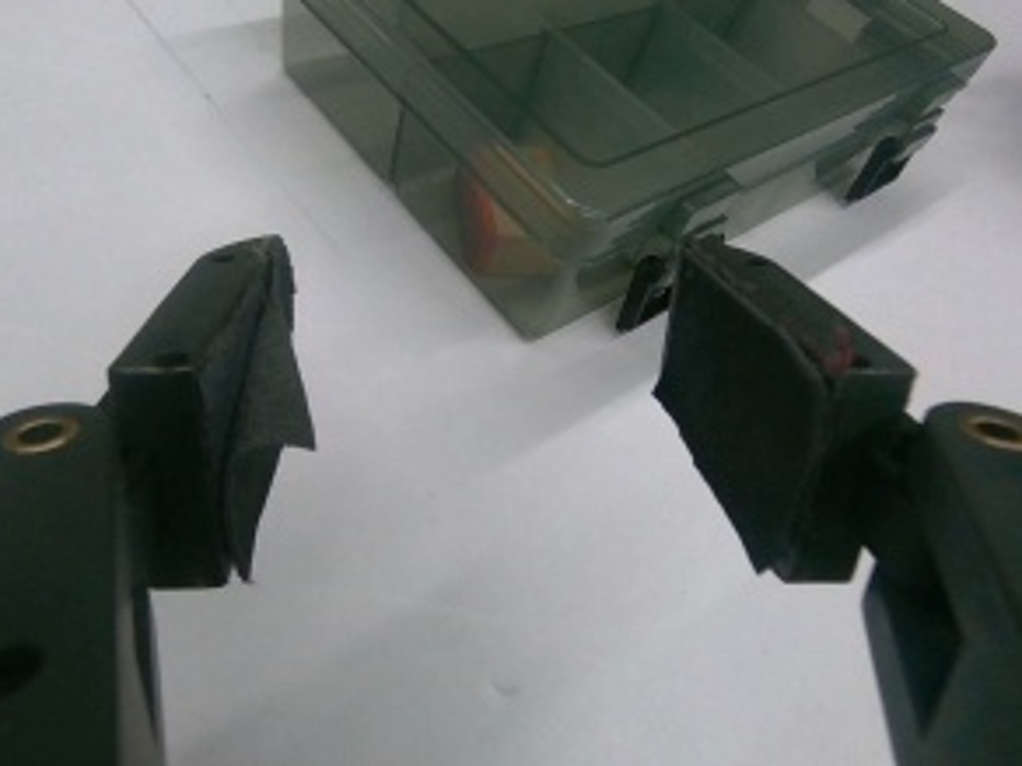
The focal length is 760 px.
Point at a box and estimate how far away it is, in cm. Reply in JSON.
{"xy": [603, 89], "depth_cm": 19.3}
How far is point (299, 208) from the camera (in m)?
0.209
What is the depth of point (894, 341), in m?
0.227
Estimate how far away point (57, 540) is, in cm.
6.1
